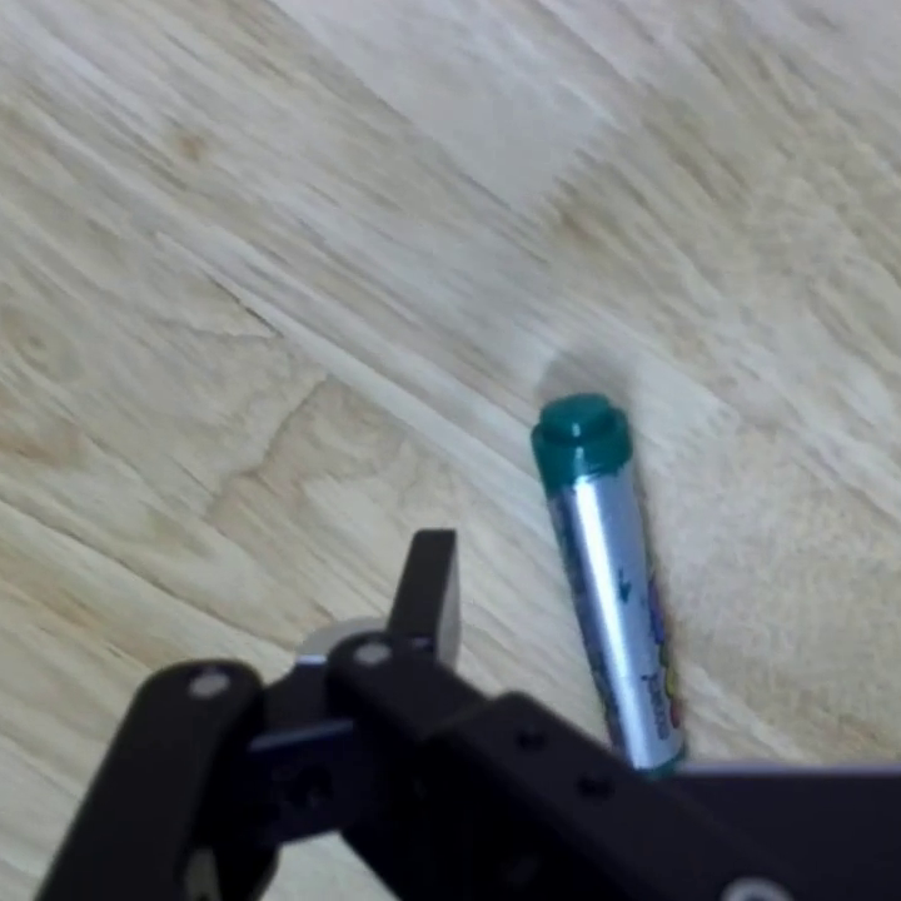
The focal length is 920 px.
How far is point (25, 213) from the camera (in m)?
0.186
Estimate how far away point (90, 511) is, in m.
0.215
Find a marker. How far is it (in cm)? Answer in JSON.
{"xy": [580, 433], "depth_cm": 17.2}
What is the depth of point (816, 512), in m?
0.192
